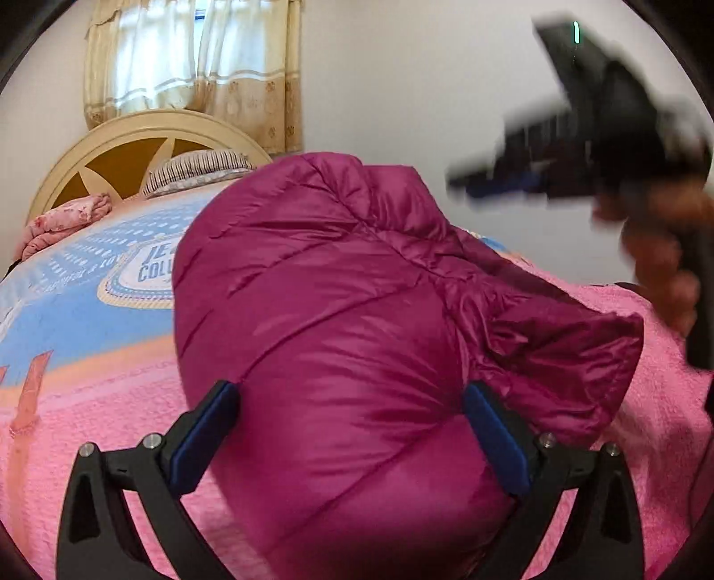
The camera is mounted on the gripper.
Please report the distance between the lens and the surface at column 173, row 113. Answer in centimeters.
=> Roughly 103.5 cm from the viewpoint.
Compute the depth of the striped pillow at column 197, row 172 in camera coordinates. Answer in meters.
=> Looks like 1.114 m.
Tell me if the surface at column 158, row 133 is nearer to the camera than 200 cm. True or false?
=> True.
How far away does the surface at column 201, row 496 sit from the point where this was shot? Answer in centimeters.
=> Maybe 13.0 cm.
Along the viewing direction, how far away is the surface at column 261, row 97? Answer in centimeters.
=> Its depth is about 130.0 cm.
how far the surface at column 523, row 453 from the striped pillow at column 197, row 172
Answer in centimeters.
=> Around 152.1 cm, point to point.
